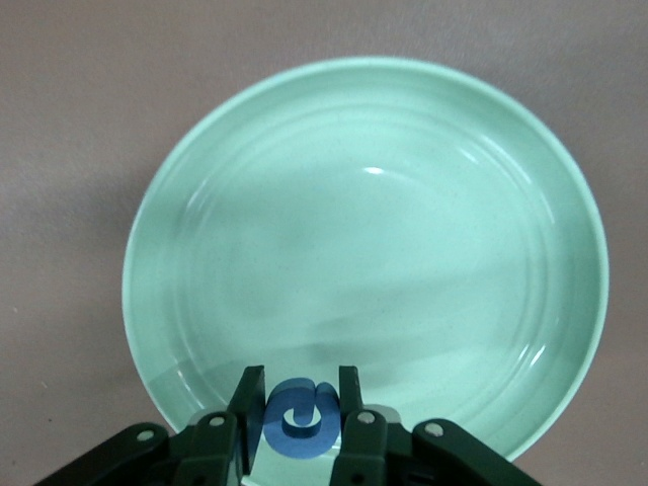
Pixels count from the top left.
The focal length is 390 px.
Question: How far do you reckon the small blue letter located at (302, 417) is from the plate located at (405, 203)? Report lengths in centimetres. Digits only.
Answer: 9.7

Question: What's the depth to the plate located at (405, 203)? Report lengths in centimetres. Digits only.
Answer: 17.1

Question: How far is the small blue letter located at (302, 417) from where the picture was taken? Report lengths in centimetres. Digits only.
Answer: 14.6

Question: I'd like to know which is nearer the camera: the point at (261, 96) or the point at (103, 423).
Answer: point at (261, 96)

